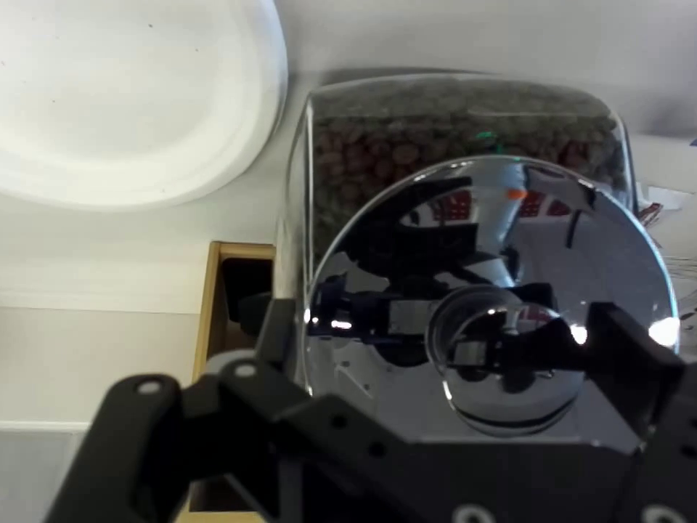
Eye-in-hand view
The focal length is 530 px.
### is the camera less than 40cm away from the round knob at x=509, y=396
Yep.

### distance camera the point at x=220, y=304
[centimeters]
Its depth is about 40.0cm.

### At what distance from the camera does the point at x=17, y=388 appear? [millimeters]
440mm, roughly.

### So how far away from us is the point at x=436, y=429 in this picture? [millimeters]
Looks like 184mm.

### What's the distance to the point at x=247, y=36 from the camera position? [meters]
I'd say 0.236m.

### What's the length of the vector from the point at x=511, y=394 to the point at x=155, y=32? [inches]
I'd say 8.6in.

